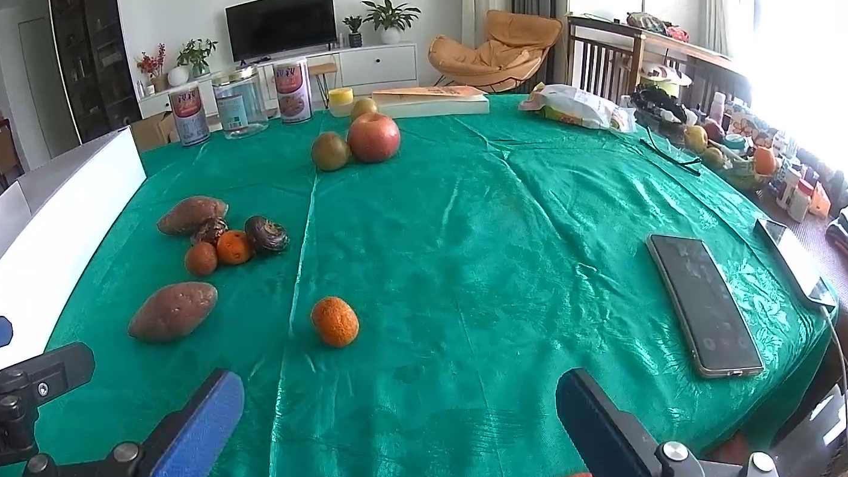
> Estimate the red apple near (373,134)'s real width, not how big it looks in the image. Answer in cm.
About 6.5 cm.
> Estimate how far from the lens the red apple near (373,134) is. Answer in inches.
Maybe 17.0 in.
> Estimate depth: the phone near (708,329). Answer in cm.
Roughly 20.5 cm from the viewpoint.
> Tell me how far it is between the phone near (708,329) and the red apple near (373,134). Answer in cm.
Roughly 40.6 cm in a straight line.
